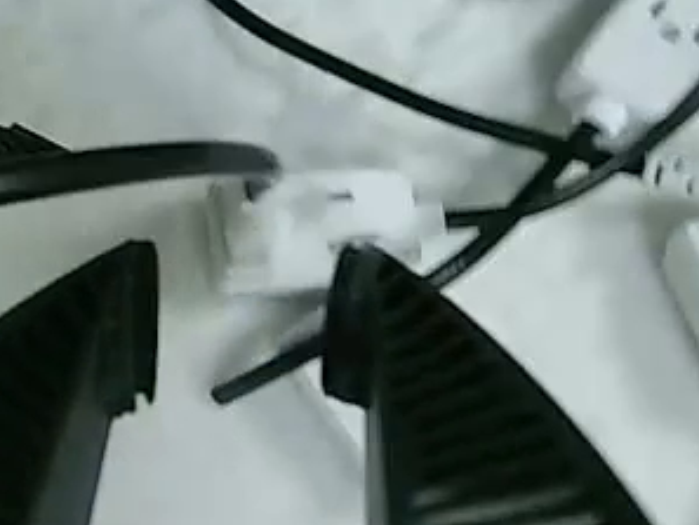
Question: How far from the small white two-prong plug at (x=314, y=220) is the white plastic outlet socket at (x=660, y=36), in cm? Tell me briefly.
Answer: It's about 9.8 centimeters.

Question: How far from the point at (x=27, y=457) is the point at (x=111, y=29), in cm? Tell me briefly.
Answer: It's about 21.4 centimeters.

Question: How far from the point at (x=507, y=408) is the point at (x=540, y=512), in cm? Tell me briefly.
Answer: It's about 1.6 centimeters.

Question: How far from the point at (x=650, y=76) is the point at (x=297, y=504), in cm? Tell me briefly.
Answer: It's about 13.2 centimeters.

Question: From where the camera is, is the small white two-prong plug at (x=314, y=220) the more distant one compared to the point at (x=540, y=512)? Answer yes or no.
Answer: yes

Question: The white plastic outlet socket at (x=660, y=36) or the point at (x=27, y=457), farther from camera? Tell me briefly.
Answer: The white plastic outlet socket at (x=660, y=36), by depth.

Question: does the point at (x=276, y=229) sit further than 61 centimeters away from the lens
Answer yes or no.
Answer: no

